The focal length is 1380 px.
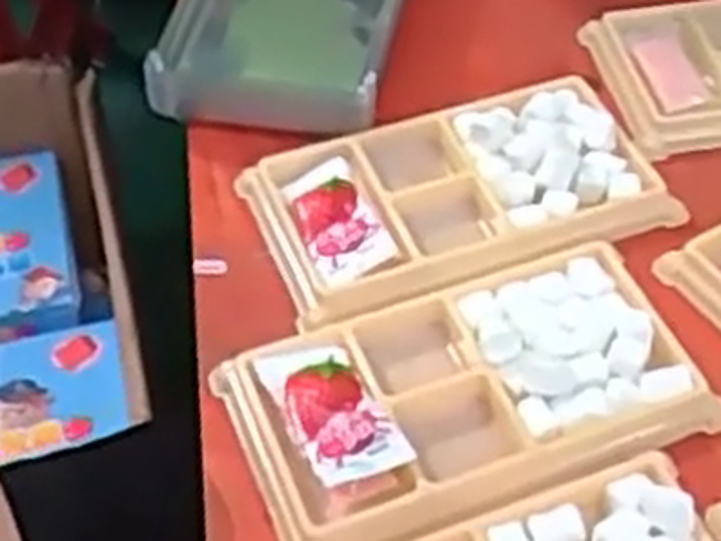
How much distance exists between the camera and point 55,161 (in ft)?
3.480

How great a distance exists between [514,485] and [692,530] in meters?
0.050

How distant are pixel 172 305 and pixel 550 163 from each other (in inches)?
40.45

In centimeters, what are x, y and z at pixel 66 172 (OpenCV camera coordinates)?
(-22.2, -7.5, 106.2)

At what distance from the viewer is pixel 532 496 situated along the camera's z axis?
0.389 meters

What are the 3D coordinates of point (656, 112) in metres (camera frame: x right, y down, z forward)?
(0.111, -0.059, 0.509)

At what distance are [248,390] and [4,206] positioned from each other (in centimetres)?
69.3

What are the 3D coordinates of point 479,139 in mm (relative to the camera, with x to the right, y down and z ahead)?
(42, -46, 483)

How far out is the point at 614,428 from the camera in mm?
402

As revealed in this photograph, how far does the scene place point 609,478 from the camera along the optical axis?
0.390m

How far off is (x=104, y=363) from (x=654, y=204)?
0.555m

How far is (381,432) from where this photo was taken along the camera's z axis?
40.0cm

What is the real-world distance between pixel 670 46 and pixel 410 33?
0.354 feet

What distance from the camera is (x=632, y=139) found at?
1.609 ft

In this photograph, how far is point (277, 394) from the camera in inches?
16.51

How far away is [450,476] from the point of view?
0.396m

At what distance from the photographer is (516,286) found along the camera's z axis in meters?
0.437
